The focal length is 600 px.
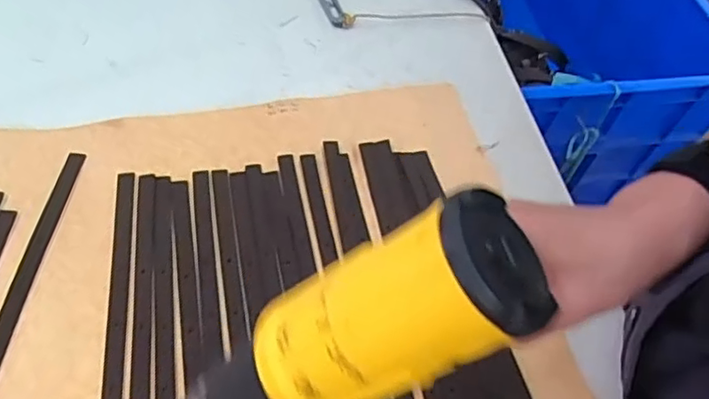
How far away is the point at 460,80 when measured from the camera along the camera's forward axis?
2.201ft

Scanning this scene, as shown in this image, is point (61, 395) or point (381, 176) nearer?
point (61, 395)

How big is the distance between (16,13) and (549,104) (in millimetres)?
806

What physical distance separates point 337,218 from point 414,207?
7.4 centimetres

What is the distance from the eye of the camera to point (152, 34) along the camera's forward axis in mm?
655

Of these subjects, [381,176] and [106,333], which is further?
[381,176]

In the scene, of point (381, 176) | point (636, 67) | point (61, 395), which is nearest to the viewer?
point (61, 395)

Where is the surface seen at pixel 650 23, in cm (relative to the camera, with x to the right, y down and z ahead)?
(71.6, -42.8, 145.4)

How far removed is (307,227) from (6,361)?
0.866ft

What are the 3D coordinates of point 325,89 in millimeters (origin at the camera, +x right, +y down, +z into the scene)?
(-32, -123, 656)

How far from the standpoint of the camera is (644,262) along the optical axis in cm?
32.0

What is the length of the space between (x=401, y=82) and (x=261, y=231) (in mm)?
252

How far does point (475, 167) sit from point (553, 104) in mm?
484

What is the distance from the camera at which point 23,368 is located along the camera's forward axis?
463 millimetres

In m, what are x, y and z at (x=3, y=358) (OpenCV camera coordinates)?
(-0.274, 0.124, 0.463)

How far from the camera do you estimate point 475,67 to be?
68.7 cm

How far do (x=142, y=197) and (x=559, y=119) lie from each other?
0.778m

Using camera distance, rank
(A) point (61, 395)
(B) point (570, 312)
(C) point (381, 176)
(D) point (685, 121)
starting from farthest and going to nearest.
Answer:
(D) point (685, 121)
(C) point (381, 176)
(A) point (61, 395)
(B) point (570, 312)

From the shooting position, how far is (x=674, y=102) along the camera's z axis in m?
1.093

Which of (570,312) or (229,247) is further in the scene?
(229,247)

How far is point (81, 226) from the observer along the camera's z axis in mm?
531

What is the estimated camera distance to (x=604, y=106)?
1.050 metres

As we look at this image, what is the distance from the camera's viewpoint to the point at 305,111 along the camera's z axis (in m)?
0.617
